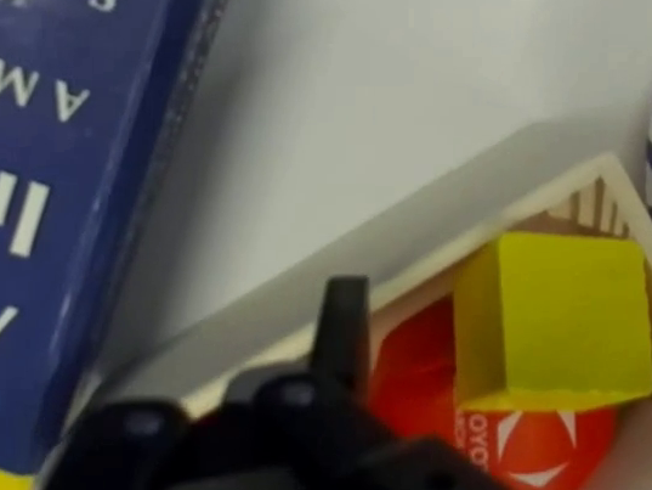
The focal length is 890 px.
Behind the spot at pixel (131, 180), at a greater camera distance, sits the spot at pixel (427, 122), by 44 mm.
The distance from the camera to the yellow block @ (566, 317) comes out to 174 mm.
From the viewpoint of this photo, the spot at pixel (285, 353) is 192 mm away.
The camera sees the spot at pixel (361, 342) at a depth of 136 mm.
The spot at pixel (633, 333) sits 173 mm from the camera.
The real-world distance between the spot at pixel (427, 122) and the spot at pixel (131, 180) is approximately 83 mm.
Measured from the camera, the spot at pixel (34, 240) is 192 mm away.
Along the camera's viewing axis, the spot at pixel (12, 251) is 192 mm out.
